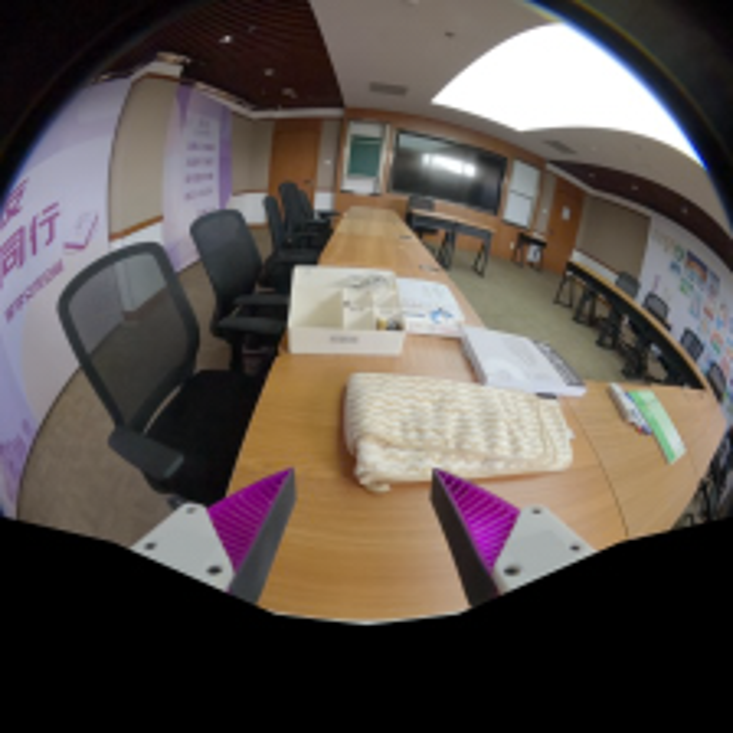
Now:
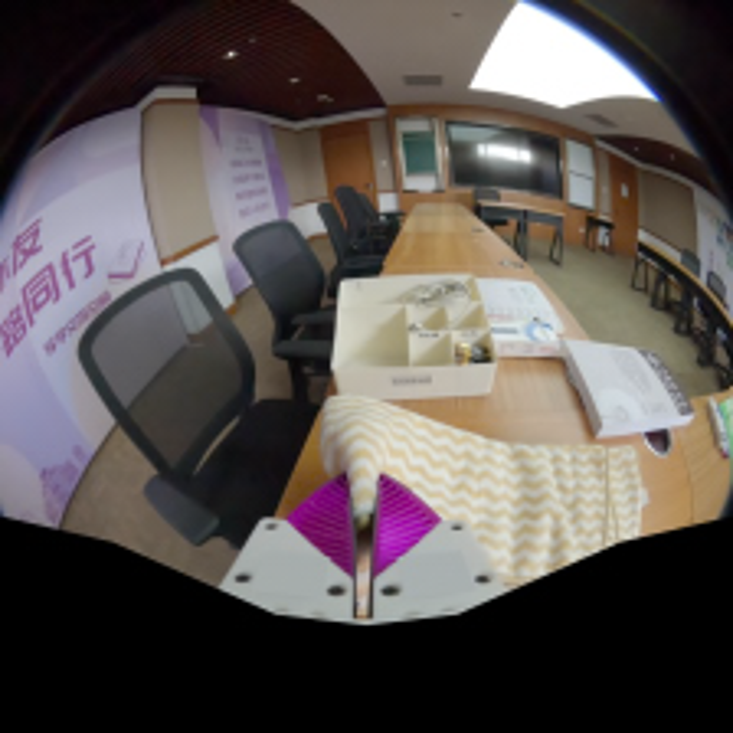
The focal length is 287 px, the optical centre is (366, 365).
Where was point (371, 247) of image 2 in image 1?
[304, 242]
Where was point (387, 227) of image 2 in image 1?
[321, 225]
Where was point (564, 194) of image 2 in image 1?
[499, 211]
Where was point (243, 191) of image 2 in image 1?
[193, 174]
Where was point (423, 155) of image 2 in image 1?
[367, 159]
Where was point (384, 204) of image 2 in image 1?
[319, 202]
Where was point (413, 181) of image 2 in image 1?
[352, 183]
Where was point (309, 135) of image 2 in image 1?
[263, 126]
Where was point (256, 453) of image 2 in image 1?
[200, 414]
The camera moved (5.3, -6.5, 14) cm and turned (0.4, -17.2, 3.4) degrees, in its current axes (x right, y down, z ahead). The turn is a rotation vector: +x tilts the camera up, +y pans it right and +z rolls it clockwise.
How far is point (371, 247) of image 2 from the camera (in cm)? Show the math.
In image 1: (304, 242)
Lens distortion: too large to triangulate
Estimated depth ≈ 201.9 cm
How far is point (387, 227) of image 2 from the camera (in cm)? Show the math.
In image 1: (321, 225)
Lens distortion: too large to triangulate
Estimated depth ≈ 207.1 cm
